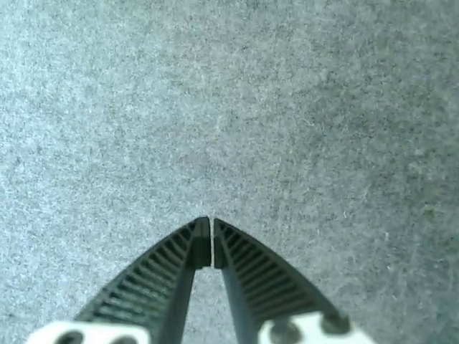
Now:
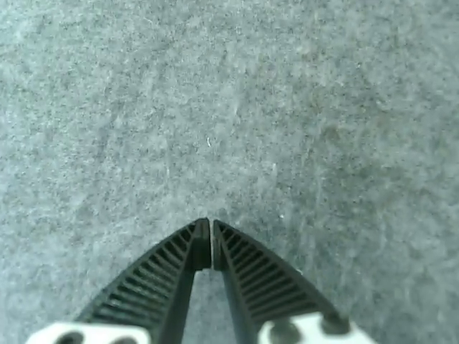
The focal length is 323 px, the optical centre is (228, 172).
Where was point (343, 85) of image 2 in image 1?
[444, 178]
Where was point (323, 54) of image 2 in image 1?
[434, 152]
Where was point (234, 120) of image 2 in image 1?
[362, 199]
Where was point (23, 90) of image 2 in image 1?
[224, 168]
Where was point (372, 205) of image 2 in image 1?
[447, 263]
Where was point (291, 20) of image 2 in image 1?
[413, 121]
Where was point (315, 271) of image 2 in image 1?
[404, 298]
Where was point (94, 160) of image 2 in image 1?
[271, 219]
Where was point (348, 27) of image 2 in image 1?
[456, 130]
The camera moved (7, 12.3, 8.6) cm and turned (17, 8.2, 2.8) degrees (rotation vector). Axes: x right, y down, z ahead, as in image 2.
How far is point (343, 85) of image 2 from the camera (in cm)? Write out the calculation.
Match in image 1: (444, 178)
Lens distortion: small
With the camera's turn undone = (444, 178) rotated by (-17, -8.2, -2.8) degrees = (392, 263)
Shift in y = 263 - 85 = 178 px
Pixels from centre = 263 - 172 = 91 px
Depth = (focal length · move down - pixels from centre · move ahead) / shift = (323 · 12.3 - 91 · 8.6) / 178 = (3972.9 - 782.6) / 178 = 3190.3 / 178 = 17.9 cm
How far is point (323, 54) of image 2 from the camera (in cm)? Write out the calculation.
Match in image 1: (434, 152)
Lens distortion: small
With the camera's turn undone = (434, 152) rotated by (-17, -8.2, -2.8) degrees = (378, 239)
Shift in y = 239 - 54 = 185 px
Pixels from centre = 239 - 172 = 67 px
Depth = (focal length · move down - pixels from centre · move ahead) / shift = (323 · 12.3 - 67 · 8.6) / 185 = (3972.9 - 576.2) / 185 = 3396.7 / 185 = 18.4 cm
